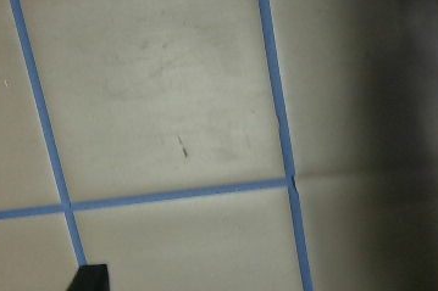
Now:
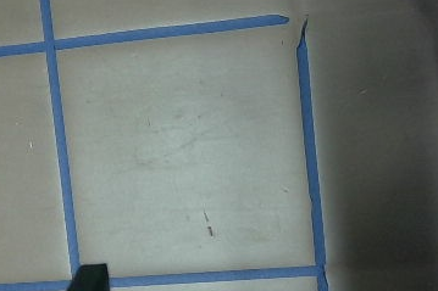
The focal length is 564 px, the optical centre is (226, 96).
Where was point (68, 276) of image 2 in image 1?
[59, 202]
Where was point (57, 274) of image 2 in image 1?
[48, 200]
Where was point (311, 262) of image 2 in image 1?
[281, 175]
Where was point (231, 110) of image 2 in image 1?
[195, 37]
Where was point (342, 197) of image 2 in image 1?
[307, 115]
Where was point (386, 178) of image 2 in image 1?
[348, 94]
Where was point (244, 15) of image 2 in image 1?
out of view
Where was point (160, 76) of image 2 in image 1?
[122, 8]
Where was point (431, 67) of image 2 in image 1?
out of view
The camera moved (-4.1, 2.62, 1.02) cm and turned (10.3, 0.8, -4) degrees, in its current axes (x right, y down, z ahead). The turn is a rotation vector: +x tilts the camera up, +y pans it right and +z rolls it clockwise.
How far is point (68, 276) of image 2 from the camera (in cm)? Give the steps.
In image 1: (59, 202)
Lens distortion: small
Without the rotation = (59, 202) rotated by (-10.3, -0.8, 4) degrees = (31, 299)
Shift in x = 31 - 68 = -37 px
Pixels from centre = 31 - 226 = -195 px
Depth = (focal length * move right - pixels from centre * move ahead) / shift = (564 * (-4.1) - (-195) * 1.02) / (-37) = (-2312.4 - (-198.9)) / (-37) = -2113.5 / (-37) = 57.1 cm
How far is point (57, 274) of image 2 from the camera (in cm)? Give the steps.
In image 1: (48, 200)
Lens distortion: small
Without the rotation = (48, 200) rotated by (-10.3, -0.8, 4) degrees = (19, 296)
Shift in x = 19 - 57 = -38 px
Pixels from centre = 19 - 226 = -207 px
Depth = (focal length * move right - pixels from centre * move ahead) / shift = (564 * (-4.1) - (-207) * 1.02) / (-38) = (-2312.4 - (-211.14)) / (-38) = -2101.26 / (-38) = 55.3 cm
